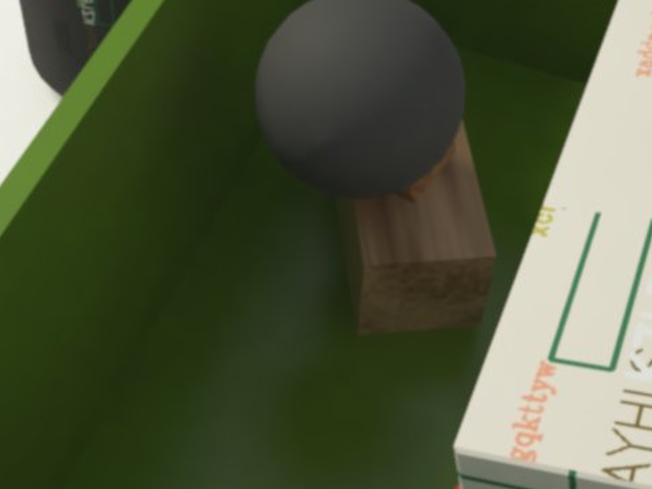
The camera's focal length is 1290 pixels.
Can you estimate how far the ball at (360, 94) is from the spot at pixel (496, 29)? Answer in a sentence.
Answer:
My estimate is 7 inches.
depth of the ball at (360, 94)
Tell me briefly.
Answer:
Looks like 13 inches.
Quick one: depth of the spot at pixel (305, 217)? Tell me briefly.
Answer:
17 inches.
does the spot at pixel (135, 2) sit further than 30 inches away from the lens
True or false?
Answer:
false
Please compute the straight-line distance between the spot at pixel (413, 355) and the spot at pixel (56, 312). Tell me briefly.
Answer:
Straight line: 5 inches.
